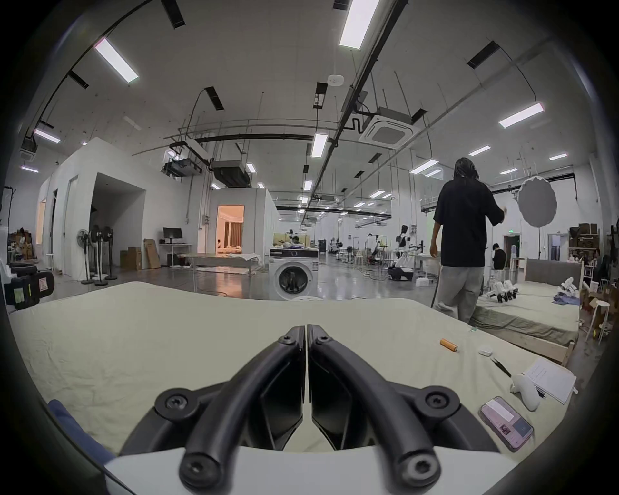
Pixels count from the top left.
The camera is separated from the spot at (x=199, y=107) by 163.8 inches.
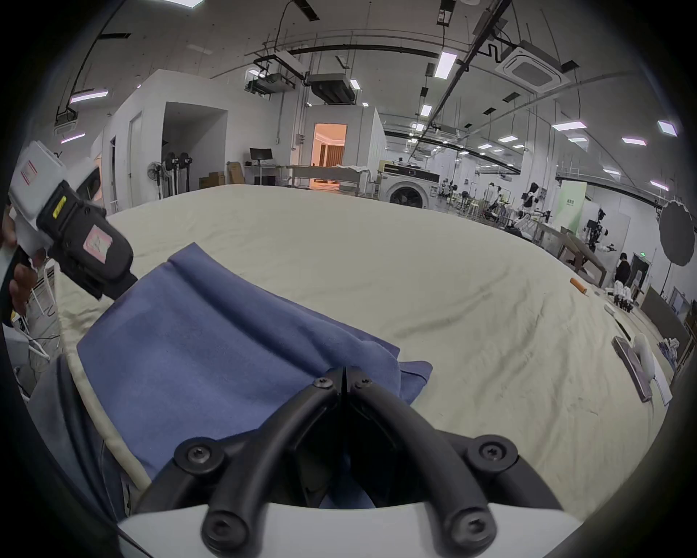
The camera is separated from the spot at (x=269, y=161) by 219.9 inches.
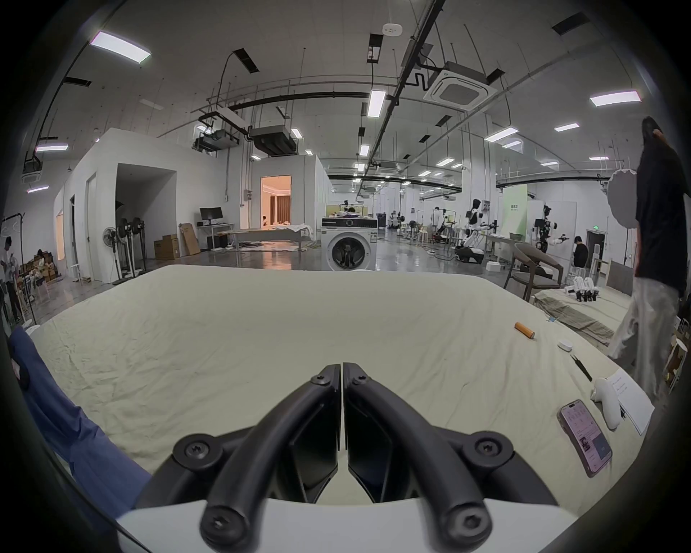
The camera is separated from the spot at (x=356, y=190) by 307.1 inches.
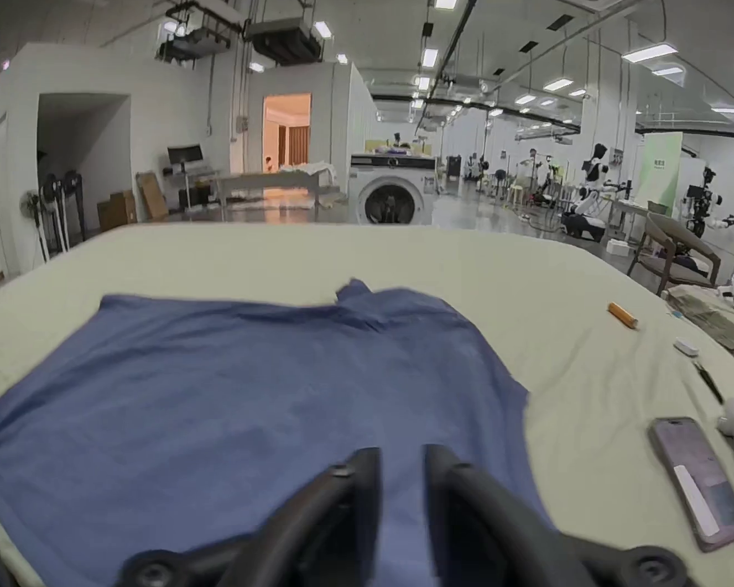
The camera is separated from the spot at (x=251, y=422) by 10.9 inches.
